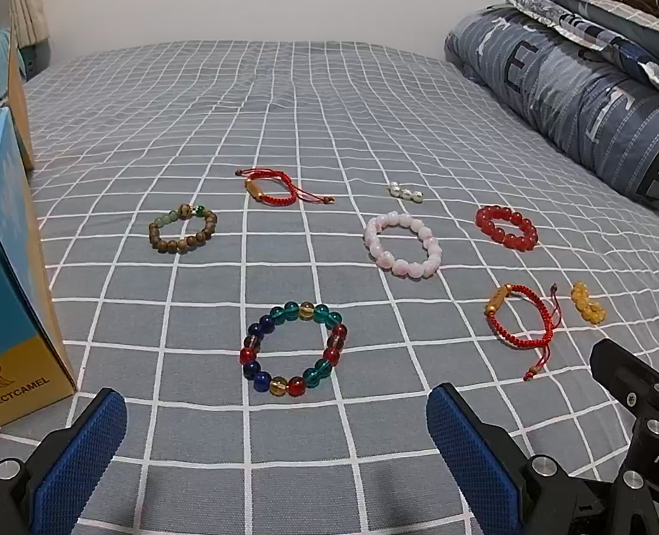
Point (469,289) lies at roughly 27.4 cm from the camera.
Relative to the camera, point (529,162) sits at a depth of 59.1 cm.
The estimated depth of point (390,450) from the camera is 16.4 cm.
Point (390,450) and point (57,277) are 25.9 cm apart.
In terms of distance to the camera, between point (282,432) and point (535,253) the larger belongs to point (535,253).
